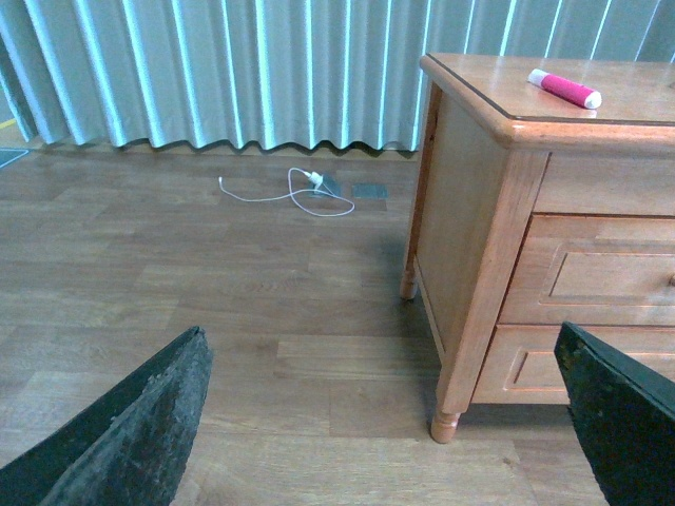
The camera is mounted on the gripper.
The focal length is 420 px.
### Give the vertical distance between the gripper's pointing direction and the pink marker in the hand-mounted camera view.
Up: 0.5 centimeters.

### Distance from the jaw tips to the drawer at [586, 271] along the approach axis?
Around 31.3 centimeters.

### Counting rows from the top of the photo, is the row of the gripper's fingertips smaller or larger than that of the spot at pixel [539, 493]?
Smaller.

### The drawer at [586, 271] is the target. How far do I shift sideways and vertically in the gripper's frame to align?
Right: 26.6 centimeters, down: 17.2 centimeters.

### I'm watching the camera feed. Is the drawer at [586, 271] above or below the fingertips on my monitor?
Above.

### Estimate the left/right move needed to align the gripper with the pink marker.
Right: 22.5 centimeters.

